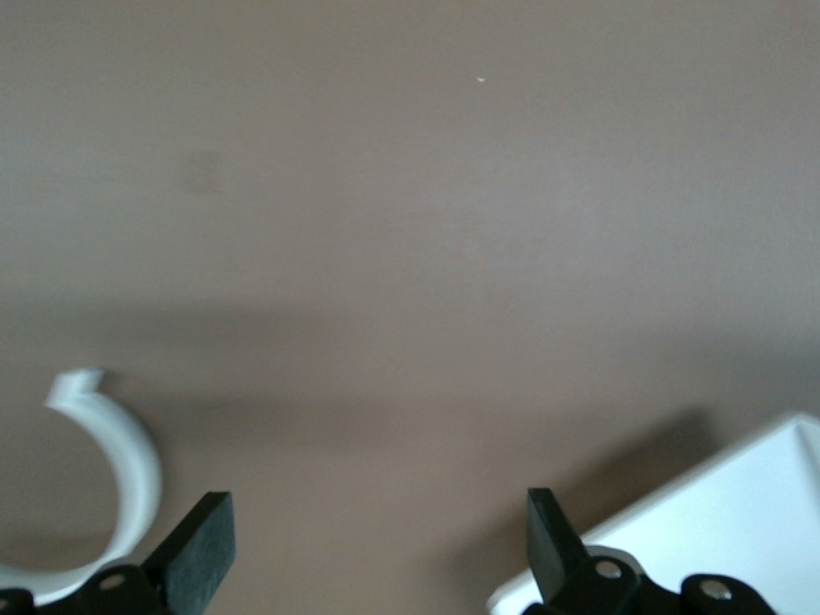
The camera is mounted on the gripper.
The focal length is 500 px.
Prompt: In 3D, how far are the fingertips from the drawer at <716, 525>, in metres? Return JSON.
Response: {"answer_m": 0.319}

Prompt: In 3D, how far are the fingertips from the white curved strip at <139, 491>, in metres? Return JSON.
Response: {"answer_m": 0.289}

